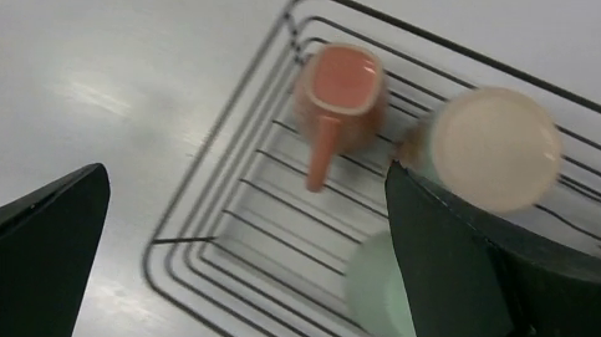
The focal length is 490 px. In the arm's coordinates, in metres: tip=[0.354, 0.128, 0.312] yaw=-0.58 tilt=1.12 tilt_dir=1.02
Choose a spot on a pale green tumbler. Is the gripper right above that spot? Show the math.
Pale green tumbler: pixel (378, 304)
Spot straight below the gripper: (285, 214)
Error right in the image ≈ 0.061 m
Error up in the image ≈ -0.060 m
Image right, in the arm's axes = (cos(yaw), sin(yaw)) = (cos(-0.58), sin(-0.58)) = (0.836, -0.548)
Image up, in the arm's axes = (-sin(yaw), cos(yaw)) = (0.548, 0.836)
Move = error right × image right + error up × image up = 0.061 × (0.836, -0.548) + (-0.060) × (0.548, 0.836) = (0.018, -0.084) m
Target = tip + move = (0.354, 0.128) + (0.018, -0.084) = (0.372, 0.044) m
Distance to move = √(0.018² + (-0.084)²) = 0.086 m
Lined up (within 0.02 m)? 0.086 ≥ 0.02, so no
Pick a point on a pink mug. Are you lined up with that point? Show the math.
Pink mug: pixel (340, 88)
Spot straight below the gripper: (285, 214)
Error right in the image ≈ 0.043 m
Error up in the image ≈ 0.080 m
Image right, in the arm's axes = (cos(yaw), sin(yaw)) = (cos(-0.58), sin(-0.58)) = (0.836, -0.548)
Image up, in the arm's axes = (-sin(yaw), cos(yaw)) = (0.548, 0.836)
Move = error right × image right + error up × image up = 0.043 × (0.836, -0.548) + 0.080 × (0.548, 0.836) = (0.080, 0.043) m
Target = tip + move = (0.354, 0.128) + (0.080, 0.043) = (0.434, 0.171) m
Distance to move = √(0.080² + 0.043²) = 0.091 m
Lined up (within 0.02 m)? 0.091 ≥ 0.02, so no
